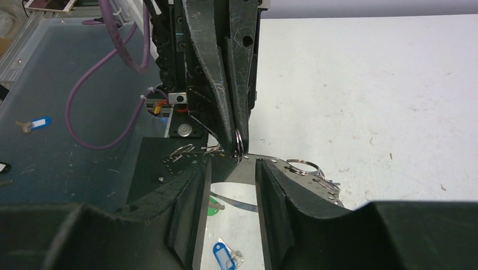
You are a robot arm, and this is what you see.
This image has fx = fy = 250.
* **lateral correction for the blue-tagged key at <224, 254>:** 1.7 cm to the left
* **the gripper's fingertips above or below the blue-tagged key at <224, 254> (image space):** above
